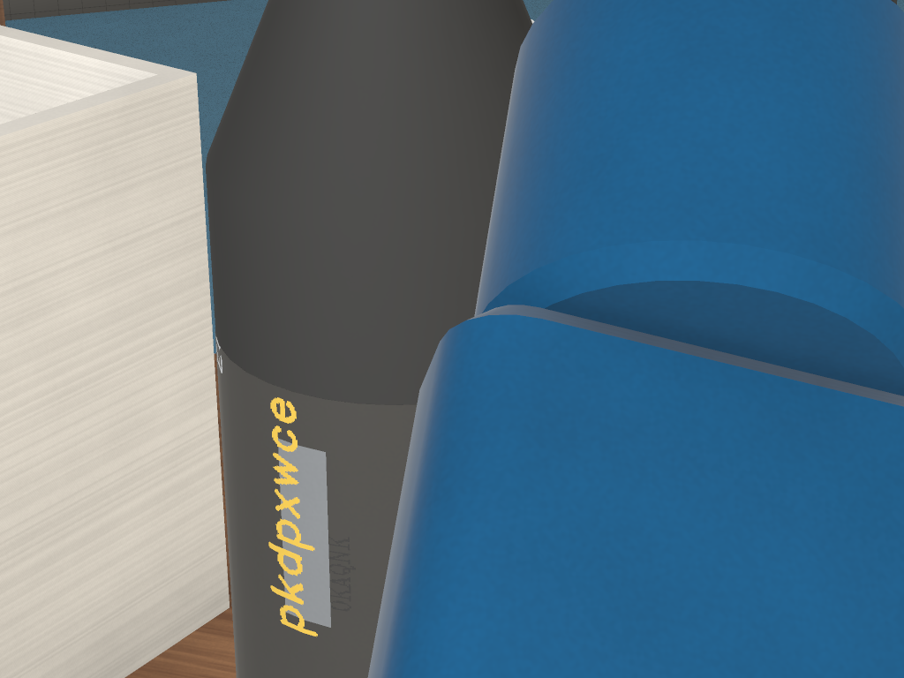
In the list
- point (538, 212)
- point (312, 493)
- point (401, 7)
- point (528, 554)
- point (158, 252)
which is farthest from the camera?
point (158, 252)

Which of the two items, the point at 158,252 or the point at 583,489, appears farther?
the point at 158,252

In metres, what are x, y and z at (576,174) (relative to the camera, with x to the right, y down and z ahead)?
(0.014, -0.018, 0.184)

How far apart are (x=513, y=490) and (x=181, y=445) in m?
0.318

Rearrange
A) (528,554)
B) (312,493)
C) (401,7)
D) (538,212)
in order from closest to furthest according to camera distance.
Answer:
1. (528,554)
2. (538,212)
3. (401,7)
4. (312,493)

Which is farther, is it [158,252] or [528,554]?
[158,252]

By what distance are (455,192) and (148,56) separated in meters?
3.161

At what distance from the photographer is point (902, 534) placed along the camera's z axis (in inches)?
6.77

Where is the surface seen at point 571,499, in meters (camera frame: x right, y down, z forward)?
(0.012, 0.016, 0.166)

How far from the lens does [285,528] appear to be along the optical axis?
331 millimetres

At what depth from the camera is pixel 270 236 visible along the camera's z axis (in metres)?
0.304

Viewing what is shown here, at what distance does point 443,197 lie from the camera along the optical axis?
0.297m

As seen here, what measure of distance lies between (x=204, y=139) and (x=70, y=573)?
2.493 meters

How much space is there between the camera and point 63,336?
423 mm

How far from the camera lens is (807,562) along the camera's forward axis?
0.551ft

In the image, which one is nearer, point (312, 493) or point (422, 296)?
point (422, 296)

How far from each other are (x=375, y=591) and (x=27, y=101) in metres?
0.213

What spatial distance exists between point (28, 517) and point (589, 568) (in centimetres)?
29.6

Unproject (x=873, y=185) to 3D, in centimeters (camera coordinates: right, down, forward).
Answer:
(4.6, -1.7, 18.1)

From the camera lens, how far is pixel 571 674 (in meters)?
0.156

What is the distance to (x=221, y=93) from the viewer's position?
3.126 metres

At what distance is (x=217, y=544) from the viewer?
1.630 ft

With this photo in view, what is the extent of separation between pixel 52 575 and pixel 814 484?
310 mm
